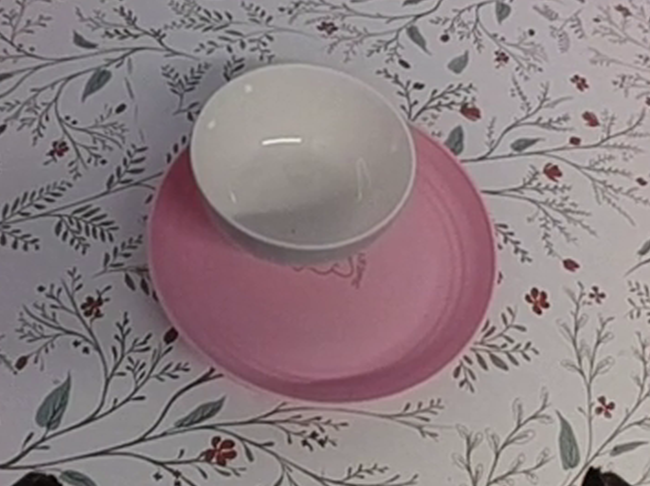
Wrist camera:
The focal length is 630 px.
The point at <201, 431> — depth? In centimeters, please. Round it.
The point at <201, 431> lies at roughly 31 cm from the camera.
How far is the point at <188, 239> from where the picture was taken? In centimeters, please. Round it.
Relative to the camera, the point at <188, 239> sits at a depth of 34 cm.
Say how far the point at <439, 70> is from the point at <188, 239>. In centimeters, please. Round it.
The segment joining the point at <439, 70> and the point at <188, 239> has a length of 24 cm.
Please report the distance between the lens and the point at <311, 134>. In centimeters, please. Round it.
The scene depth at the point at <311, 134> is 36 cm.
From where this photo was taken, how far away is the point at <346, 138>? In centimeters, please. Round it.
The point at <346, 138> has a depth from the camera of 35 cm.
